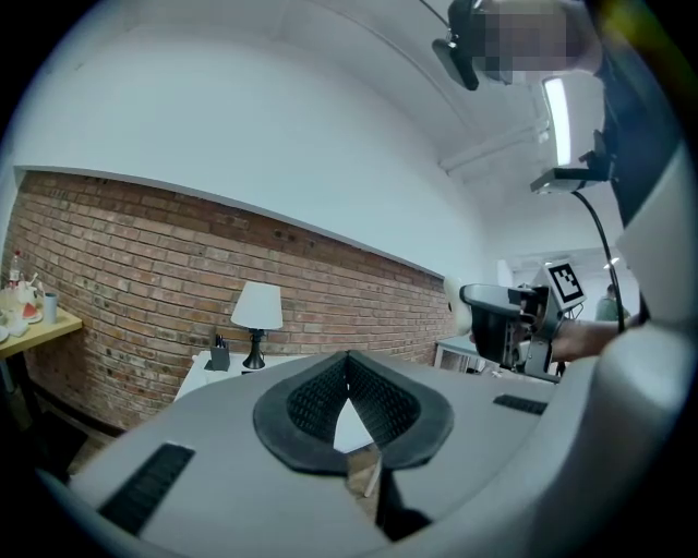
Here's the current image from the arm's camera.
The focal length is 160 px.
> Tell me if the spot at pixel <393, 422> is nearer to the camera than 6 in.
yep
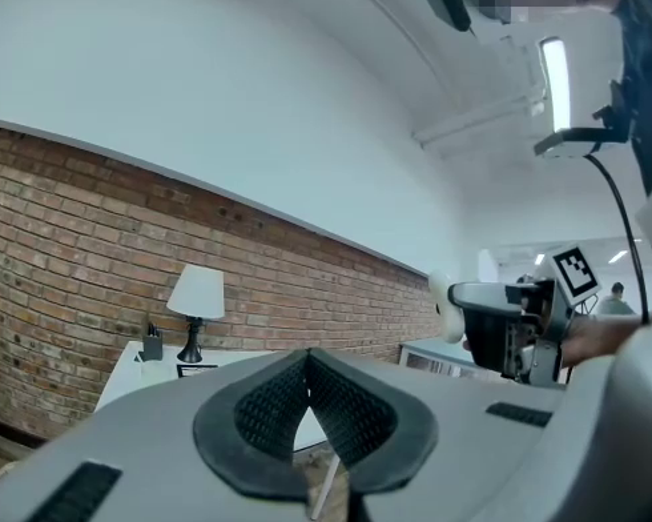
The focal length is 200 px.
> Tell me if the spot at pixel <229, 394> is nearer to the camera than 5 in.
yep
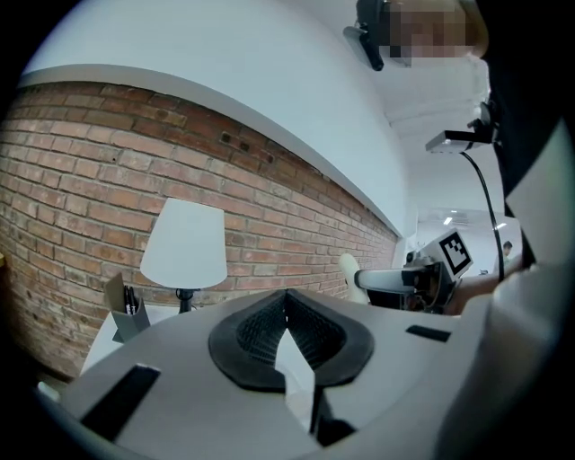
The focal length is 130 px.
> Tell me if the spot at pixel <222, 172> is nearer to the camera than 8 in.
nope
